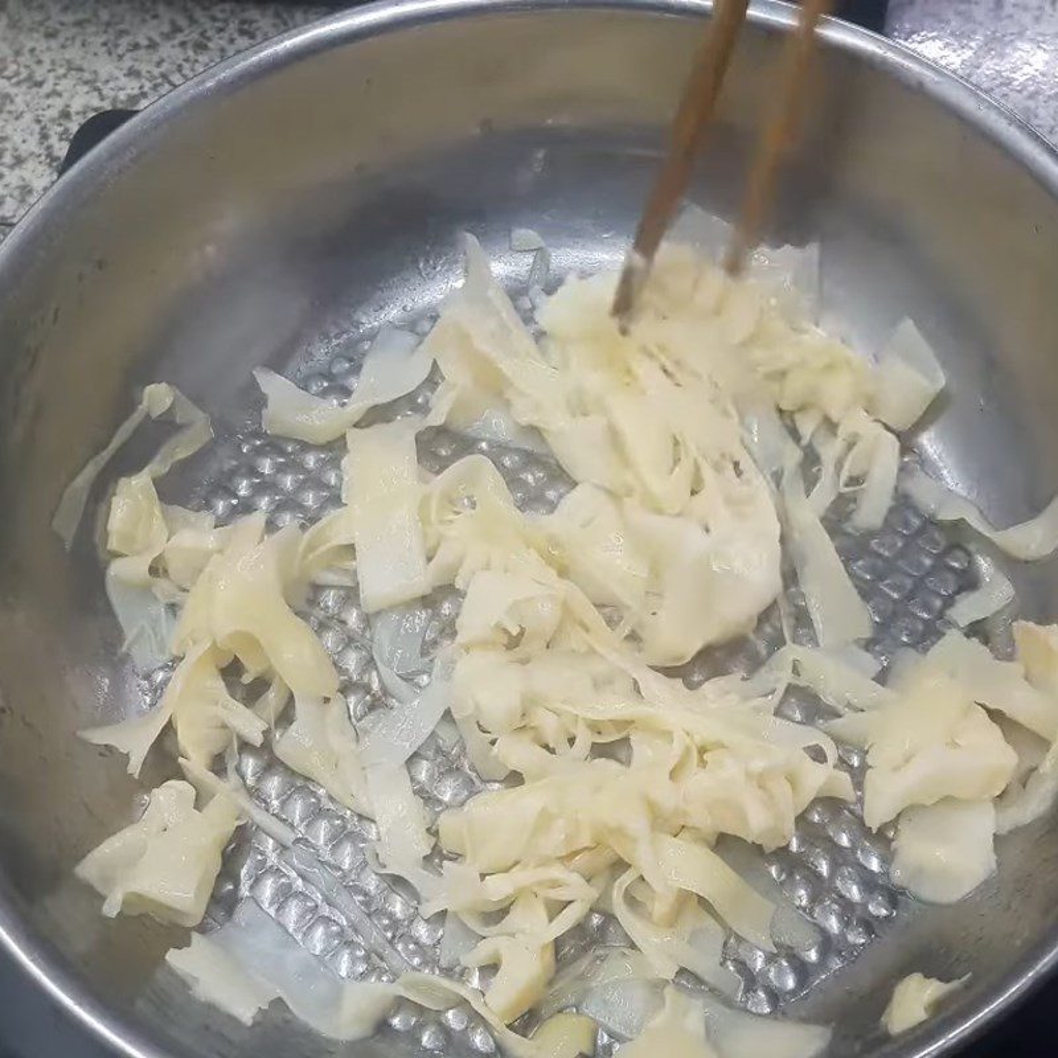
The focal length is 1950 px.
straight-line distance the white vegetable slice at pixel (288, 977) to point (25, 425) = 0.164 m
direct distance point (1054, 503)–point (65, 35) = 0.343 m
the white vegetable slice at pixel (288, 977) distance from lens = 0.490 m
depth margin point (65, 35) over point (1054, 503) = 0.088 m
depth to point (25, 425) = 0.525 m
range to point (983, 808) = 0.494 m
